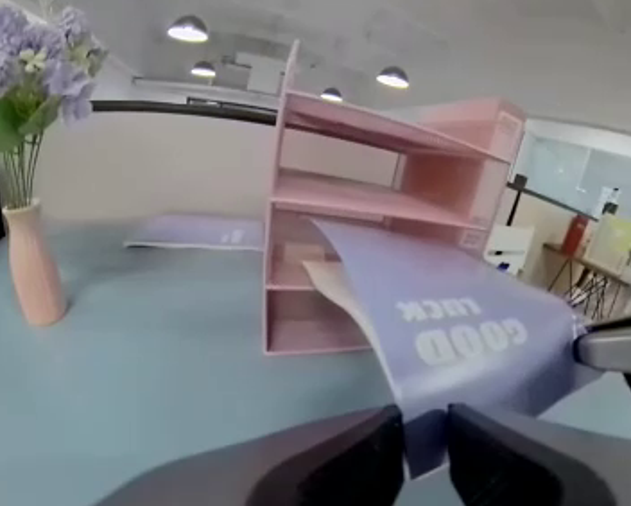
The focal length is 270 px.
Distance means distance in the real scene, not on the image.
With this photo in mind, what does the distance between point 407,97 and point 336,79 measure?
185.4 cm

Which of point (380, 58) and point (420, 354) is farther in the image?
point (380, 58)

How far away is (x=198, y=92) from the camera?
6.030m

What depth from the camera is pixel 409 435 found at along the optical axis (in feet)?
0.307

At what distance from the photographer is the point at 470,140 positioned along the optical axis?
0.309m

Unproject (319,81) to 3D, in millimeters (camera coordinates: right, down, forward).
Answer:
(-107, -3961, 5897)

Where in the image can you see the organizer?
(373, 180)

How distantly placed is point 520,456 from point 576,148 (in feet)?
18.768

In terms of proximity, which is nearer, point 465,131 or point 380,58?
point 465,131

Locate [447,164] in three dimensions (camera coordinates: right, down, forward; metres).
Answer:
(0.187, -0.138, 0.356)

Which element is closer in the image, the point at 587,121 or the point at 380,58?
the point at 587,121

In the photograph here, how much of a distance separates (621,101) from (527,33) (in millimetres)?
1691

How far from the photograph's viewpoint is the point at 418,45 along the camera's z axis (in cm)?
408.6

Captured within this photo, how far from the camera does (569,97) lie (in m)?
2.166

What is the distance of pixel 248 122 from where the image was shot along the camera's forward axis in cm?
64.3

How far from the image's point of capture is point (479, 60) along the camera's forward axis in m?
3.259

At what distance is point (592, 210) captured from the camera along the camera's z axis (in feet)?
9.618

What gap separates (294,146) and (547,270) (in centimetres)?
187.3
